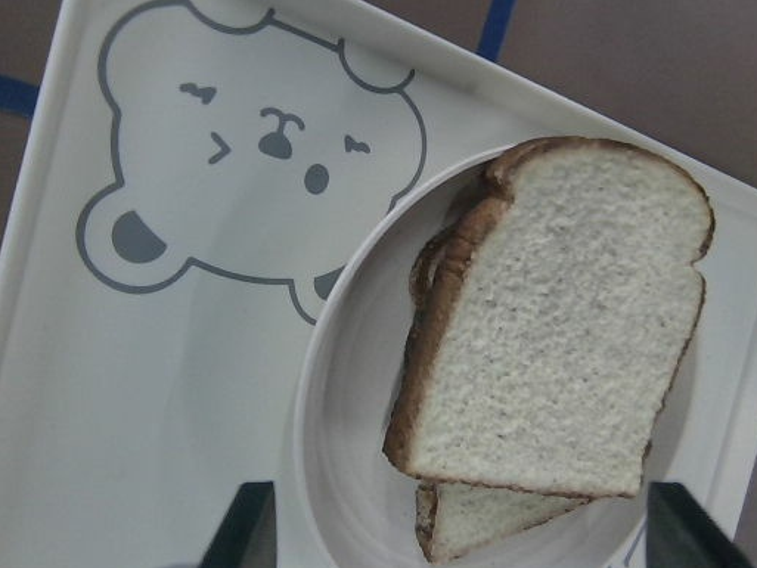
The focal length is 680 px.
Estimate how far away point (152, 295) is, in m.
0.218
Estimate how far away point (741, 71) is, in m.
0.355
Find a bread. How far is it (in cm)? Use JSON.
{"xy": [555, 323], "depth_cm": 25.0}
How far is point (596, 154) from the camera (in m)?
0.242
